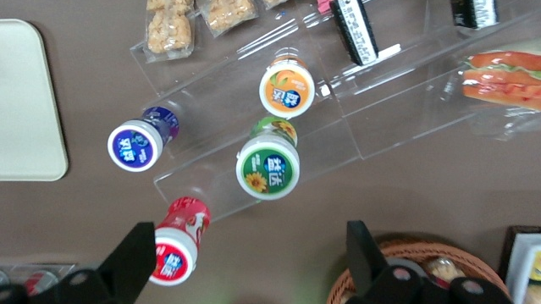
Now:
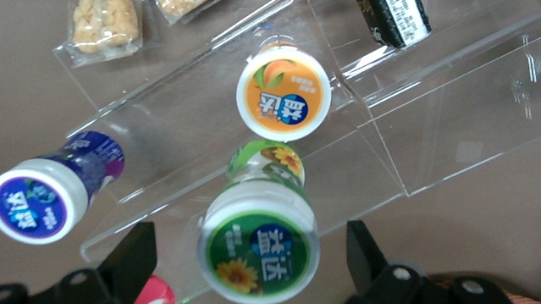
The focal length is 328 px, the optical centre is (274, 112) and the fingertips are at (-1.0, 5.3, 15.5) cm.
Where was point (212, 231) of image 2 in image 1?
[244, 157]
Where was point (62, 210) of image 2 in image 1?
[150, 151]
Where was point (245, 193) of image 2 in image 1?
[263, 139]
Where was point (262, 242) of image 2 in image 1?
[269, 164]
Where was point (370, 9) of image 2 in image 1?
[344, 41]
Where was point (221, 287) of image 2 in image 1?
[247, 188]
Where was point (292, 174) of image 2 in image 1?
[288, 135]
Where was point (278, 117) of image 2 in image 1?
[283, 103]
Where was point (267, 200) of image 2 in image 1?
[274, 143]
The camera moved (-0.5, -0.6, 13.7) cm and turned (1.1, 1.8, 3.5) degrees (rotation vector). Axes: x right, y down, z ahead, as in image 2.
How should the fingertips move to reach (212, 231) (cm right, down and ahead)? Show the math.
Match in image 1: (244, 157)
Lens distortion: small
Corrected for the turn = (244, 157) rotated by (-1.1, -1.8, -3.5) degrees = (236, 166)
Disparity in y = 166 - 231 = -65 px
Pixels from centre = 166 - 112 = 54 px
Depth = (focal length * move down - pixels from centre * move ahead) / disparity = (328 * (-0.6) - 54 * 13.7) / (-65) = (-196.8 - 739.8) / (-65) = -936.6 / (-65) = 14.4 cm
Right of the camera = (x - centre x) * depth / focal length = (212 - 274) * 14.4 / 328 = -2.7 cm
Down from the camera = (y - centre y) * depth / focal length = (231 - 112) * 14.4 / 328 = 5.2 cm
From the fingertips = (right, down, depth) - fingertips = (-2.7, 5.2, 14.4) - (-1.0, 5.3, 15.5) = (-1.7, -0.1, -1.1) cm
Between the fingers? yes
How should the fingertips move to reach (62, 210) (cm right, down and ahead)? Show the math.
Match in image 1: (150, 151)
Lens distortion: small
Corrected for the turn = (150, 151) rotated by (-1.1, -1.8, -3.5) degrees = (141, 166)
Disparity in x = 141 - 62 = 79 px
Pixels from centre = 141 - 274 = -133 px
Depth = (focal length * move right - pixels from centre * move ahead) / disparity = (328 * (-0.5) - (-133) * 13.7) / 79 = (-164 - (-1822.1)) / 79 = 1658.1 / 79 = 21.0 cm
Right of the camera: about -13.8 cm
Down from the camera: about 6.4 cm
From the fingertips = (right, down, depth) - fingertips = (-13.8, 6.4, 21.0) - (-1.0, 5.3, 15.5) = (-12.8, 1.1, 5.5) cm
Between the fingers? no
